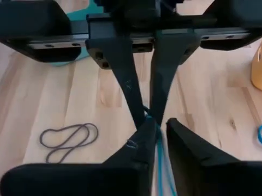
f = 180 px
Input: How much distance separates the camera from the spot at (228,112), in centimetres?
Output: That's 27.2 centimetres.
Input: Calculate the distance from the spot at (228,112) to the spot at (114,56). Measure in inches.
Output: They're about 9.2 inches apart.
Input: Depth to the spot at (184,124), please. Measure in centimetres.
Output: I'd say 26.6 centimetres.
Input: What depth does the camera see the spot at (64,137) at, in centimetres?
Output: That's 26.7 centimetres.
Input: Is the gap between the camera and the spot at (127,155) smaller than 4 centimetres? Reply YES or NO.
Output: NO
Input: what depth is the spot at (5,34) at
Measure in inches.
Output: The depth is 4.4 inches.
